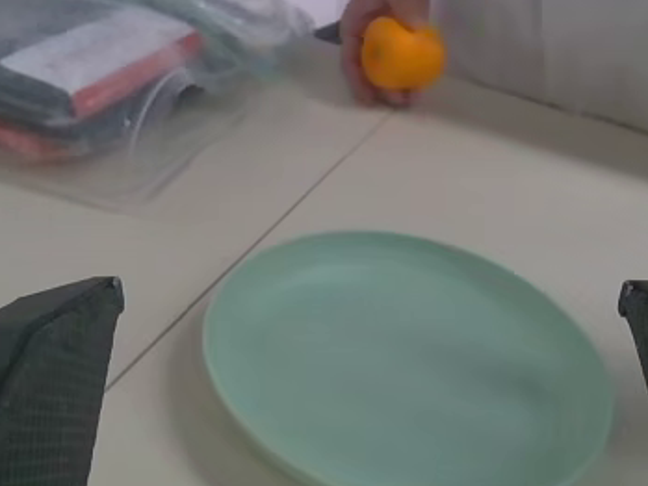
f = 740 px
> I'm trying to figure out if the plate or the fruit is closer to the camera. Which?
the plate
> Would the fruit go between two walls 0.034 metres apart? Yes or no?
no
